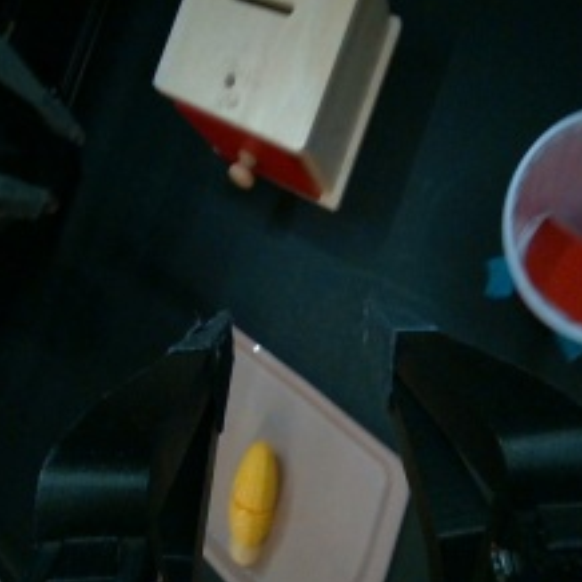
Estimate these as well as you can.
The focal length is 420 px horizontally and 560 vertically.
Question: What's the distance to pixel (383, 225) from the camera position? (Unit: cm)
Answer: 37.7 centimeters

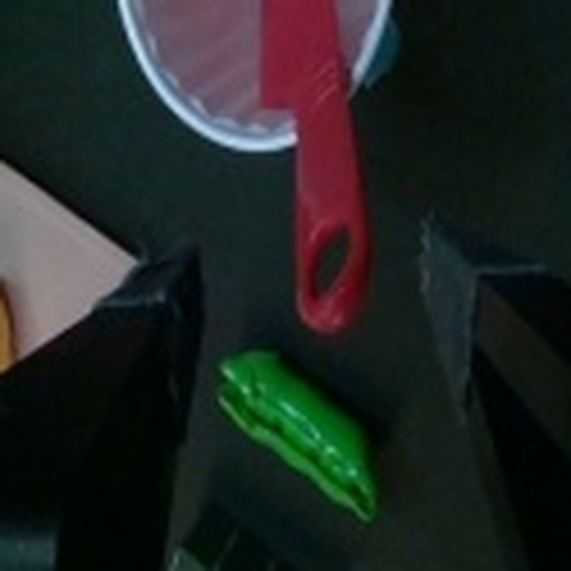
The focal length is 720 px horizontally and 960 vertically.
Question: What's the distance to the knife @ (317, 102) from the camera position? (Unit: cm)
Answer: 21.6 centimeters

